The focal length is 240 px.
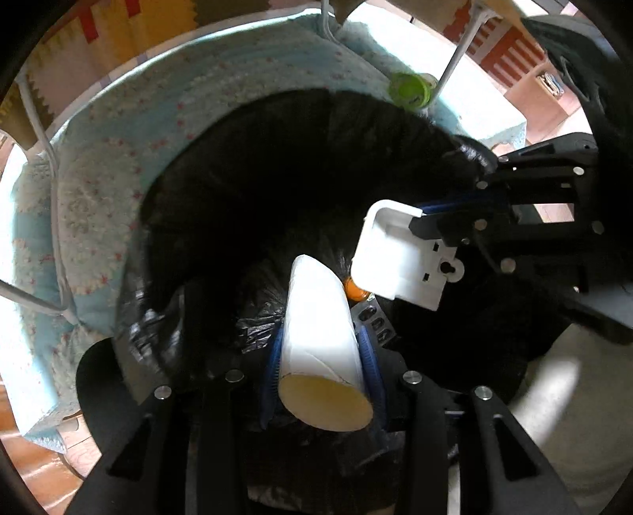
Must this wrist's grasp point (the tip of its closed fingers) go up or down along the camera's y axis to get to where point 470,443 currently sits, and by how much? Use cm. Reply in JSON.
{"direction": "down", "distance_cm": 1.7}

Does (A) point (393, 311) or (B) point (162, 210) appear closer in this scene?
(B) point (162, 210)

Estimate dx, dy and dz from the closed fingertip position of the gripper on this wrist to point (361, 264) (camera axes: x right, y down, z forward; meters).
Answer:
(0.023, -0.038, 0.013)

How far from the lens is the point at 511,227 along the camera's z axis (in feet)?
0.273

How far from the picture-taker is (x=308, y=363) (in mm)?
83

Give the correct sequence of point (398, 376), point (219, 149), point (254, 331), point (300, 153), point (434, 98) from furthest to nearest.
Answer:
1. point (434, 98)
2. point (254, 331)
3. point (300, 153)
4. point (219, 149)
5. point (398, 376)

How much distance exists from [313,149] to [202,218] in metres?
0.087

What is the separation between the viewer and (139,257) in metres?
0.074

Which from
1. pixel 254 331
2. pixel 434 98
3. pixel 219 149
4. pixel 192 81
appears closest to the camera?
pixel 219 149

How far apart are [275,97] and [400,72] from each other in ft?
1.167

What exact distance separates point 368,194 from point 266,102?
0.125m

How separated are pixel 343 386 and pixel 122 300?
0.091 metres

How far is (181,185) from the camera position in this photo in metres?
0.092

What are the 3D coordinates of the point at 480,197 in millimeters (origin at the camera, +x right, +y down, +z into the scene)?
(84, -39, 106)

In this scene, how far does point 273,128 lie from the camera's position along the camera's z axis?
4.55 inches

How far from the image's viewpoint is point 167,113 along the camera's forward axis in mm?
240

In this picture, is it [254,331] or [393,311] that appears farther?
[393,311]

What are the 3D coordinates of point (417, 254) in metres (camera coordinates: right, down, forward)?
(0.060, -0.010, 0.146)

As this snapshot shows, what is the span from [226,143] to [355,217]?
0.168 meters

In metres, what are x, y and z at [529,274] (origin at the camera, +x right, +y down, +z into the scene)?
(0.079, 0.001, 0.068)

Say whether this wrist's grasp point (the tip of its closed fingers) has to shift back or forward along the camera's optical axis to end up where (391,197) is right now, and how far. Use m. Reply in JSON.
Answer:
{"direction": "forward", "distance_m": 0.060}

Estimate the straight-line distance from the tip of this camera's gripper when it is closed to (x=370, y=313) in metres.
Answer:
0.141

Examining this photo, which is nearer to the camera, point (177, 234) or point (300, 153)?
point (177, 234)

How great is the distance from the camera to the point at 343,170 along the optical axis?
0.180 meters

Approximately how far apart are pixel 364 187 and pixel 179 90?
0.337 meters

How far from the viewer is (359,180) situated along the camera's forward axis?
189mm

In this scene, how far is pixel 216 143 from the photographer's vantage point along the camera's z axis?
3.81 inches
